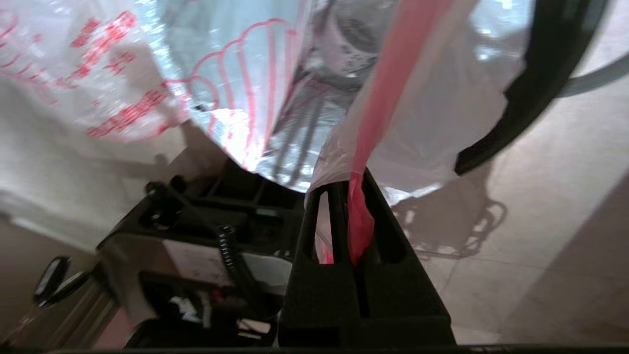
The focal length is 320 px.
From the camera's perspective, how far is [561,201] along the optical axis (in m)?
0.54

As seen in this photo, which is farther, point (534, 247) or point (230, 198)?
point (534, 247)

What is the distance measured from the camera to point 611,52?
383 millimetres

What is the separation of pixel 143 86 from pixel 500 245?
72.3 cm

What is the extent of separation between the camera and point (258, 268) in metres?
0.40

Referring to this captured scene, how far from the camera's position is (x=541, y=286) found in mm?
692

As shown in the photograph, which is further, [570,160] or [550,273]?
[550,273]

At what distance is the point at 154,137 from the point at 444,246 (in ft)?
2.11

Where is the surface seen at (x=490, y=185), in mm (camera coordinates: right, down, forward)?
(309, 17, 549)

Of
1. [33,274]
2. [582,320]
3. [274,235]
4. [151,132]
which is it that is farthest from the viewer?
[33,274]

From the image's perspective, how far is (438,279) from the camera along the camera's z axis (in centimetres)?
74.8

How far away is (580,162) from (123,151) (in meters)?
0.85

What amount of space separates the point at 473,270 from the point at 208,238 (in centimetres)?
59.4

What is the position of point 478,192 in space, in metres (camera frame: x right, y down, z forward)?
(0.296, 0.030, 0.565)

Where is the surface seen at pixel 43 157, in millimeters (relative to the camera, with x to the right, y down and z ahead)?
(-650, -43, 753)

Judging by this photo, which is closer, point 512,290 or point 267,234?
point 267,234

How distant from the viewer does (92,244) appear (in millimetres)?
986

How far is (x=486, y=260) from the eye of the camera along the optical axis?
0.68 metres

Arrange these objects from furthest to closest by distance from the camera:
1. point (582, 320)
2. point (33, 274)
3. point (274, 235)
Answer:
point (33, 274) → point (582, 320) → point (274, 235)

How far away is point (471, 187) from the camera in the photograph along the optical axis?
0.56 m

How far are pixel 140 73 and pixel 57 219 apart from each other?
2.421 feet

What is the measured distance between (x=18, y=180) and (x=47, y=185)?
9.1cm

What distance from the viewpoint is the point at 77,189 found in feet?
2.66
